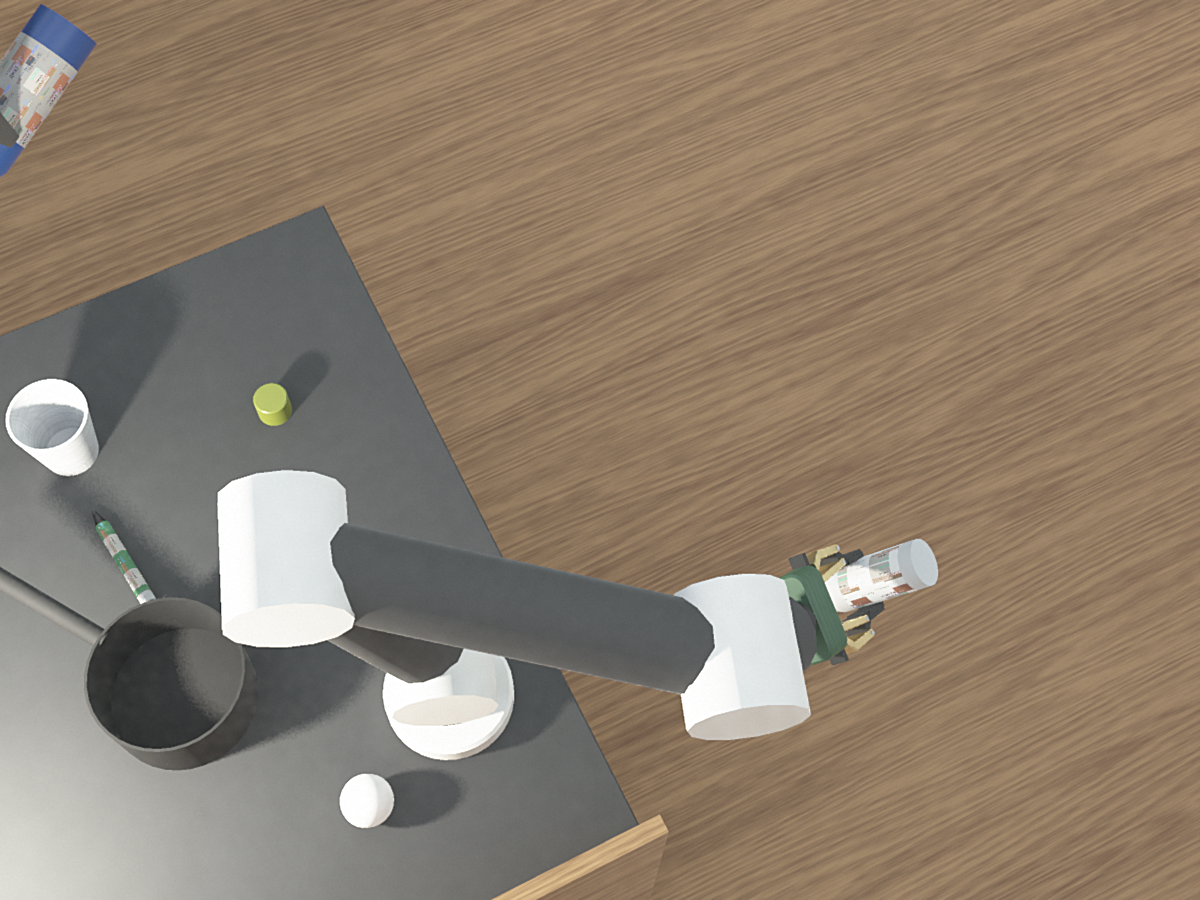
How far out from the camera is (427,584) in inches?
52.93

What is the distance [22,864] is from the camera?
1725mm

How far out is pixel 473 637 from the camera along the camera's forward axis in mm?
1360

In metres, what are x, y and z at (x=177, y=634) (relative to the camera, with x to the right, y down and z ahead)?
(-0.479, 0.209, 1.829)

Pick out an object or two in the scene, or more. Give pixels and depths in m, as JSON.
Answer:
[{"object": "pot", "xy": [159, 677], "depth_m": 1.808}, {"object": "ball", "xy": [367, 800], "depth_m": 1.703}]

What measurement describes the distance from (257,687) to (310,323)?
1.530 feet

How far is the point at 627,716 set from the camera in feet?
8.282

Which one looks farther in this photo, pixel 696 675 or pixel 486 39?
pixel 486 39

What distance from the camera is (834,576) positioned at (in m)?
1.621

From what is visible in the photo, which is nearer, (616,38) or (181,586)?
(181,586)

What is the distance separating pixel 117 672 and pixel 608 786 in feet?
1.848

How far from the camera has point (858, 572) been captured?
1.601 meters

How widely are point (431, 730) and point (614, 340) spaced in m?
1.173

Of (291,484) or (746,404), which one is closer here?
(291,484)

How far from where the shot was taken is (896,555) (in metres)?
1.576

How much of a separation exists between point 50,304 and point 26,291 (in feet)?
0.171

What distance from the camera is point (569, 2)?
310.0cm

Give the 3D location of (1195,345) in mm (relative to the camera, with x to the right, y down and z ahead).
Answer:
(1038, -182, 2813)
